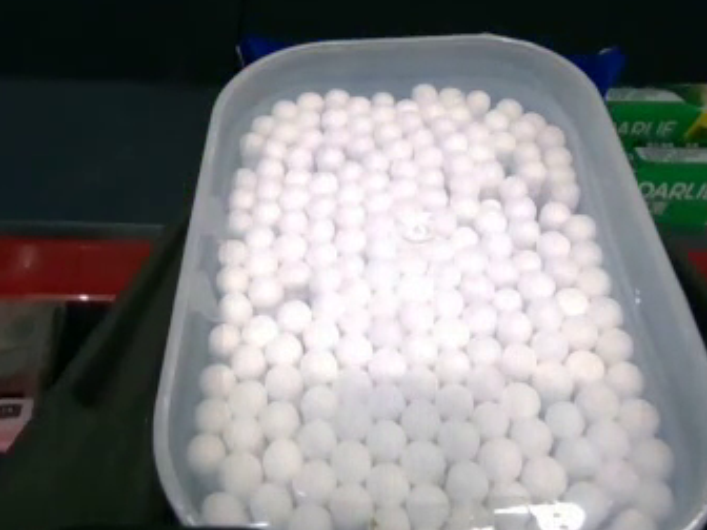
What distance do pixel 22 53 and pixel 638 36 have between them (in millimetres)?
514

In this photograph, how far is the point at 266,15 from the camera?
1.876 feet

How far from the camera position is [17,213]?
39.5 cm

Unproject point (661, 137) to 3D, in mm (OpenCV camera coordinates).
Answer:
(192, -80, 428)

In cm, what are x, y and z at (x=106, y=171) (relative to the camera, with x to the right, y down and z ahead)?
(-15.3, -5.8, 42.0)

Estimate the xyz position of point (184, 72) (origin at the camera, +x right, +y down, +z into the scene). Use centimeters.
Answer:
(-12.3, -13.9, 48.9)

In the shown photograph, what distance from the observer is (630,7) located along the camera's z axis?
60.1 cm

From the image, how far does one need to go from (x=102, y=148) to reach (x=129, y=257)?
8.7 centimetres

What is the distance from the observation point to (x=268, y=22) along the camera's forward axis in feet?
1.888

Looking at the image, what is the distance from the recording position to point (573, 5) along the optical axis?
23.44 inches

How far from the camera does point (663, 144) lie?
0.421 meters

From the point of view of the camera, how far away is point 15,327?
2.573 feet

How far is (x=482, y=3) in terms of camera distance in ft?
1.927

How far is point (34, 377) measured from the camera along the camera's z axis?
2.460ft
